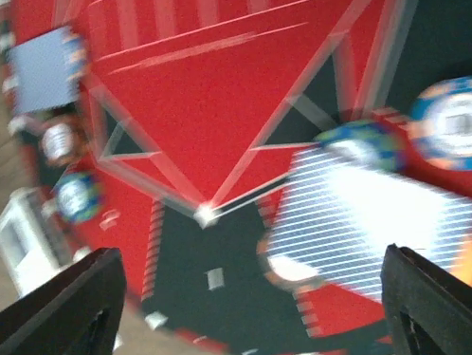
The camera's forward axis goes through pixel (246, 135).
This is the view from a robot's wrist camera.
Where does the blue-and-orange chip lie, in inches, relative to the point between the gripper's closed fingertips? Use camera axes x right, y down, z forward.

(3.6, -1.6, 2.4)

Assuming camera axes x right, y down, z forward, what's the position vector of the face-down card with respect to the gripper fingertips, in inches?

(2.4, 0.4, 3.4)

